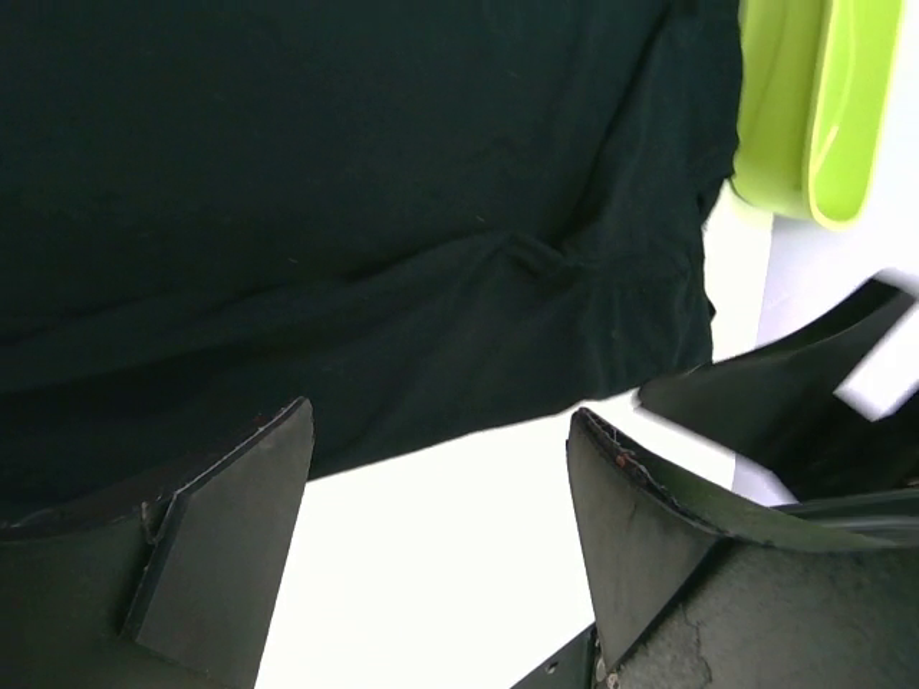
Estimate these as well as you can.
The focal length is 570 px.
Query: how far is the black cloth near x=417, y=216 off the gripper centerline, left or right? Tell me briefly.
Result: About 1.7 cm to the left.
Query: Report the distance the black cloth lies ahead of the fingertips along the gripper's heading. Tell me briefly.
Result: 14.5 cm in the pointing direction.
